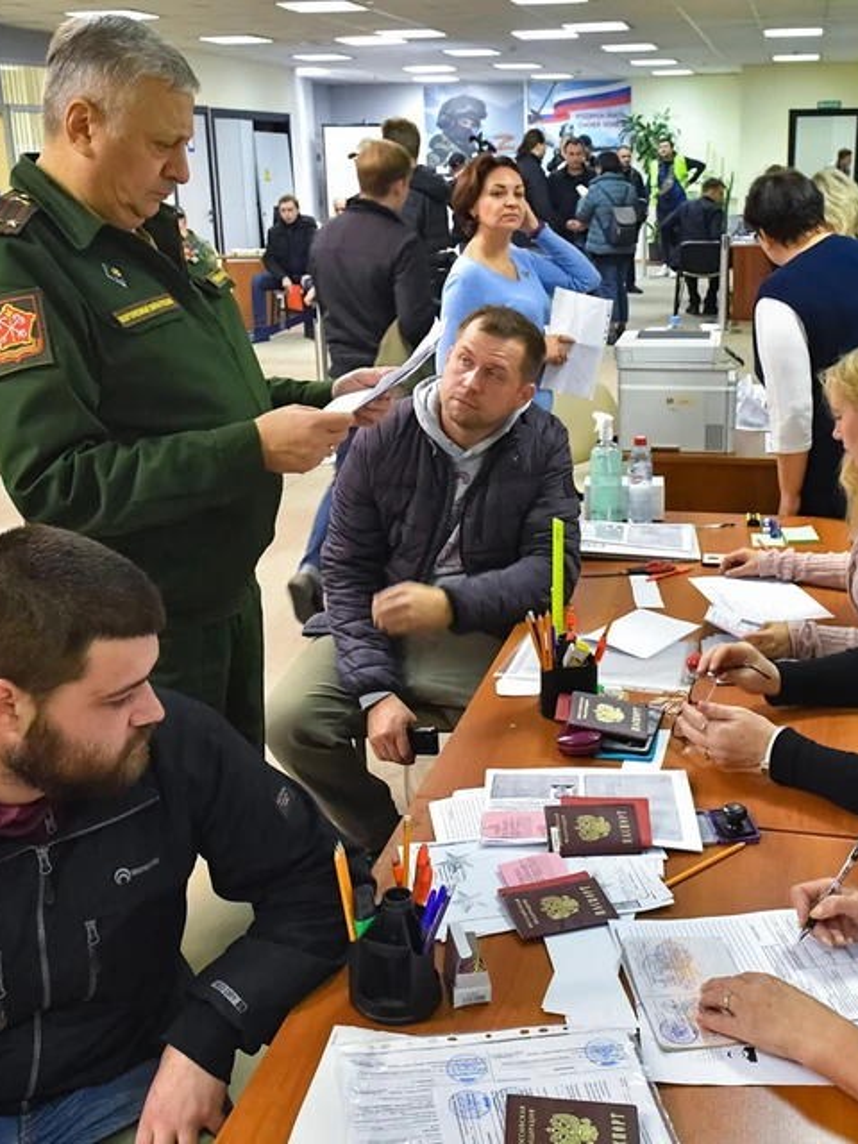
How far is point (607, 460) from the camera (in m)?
3.27
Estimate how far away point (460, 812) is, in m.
1.71
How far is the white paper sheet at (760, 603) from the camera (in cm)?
261.3
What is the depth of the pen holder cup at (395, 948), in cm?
130.1
